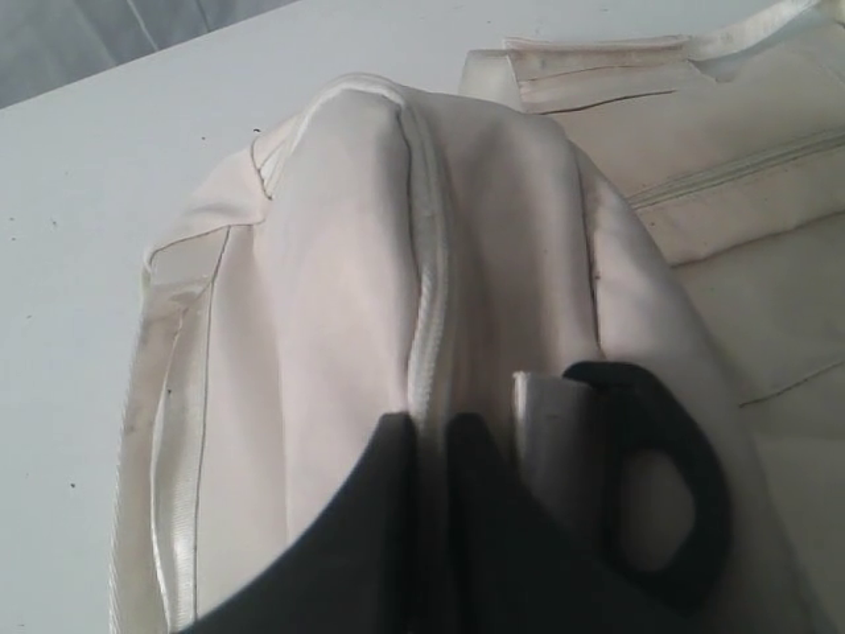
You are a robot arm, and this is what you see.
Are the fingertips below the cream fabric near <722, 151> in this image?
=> yes
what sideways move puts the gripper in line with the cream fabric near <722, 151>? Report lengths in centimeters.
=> right by 14.3 cm
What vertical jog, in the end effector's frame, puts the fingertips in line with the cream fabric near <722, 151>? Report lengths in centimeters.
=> up by 2.3 cm
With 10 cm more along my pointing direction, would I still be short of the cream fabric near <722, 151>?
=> yes
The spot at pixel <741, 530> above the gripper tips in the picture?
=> no
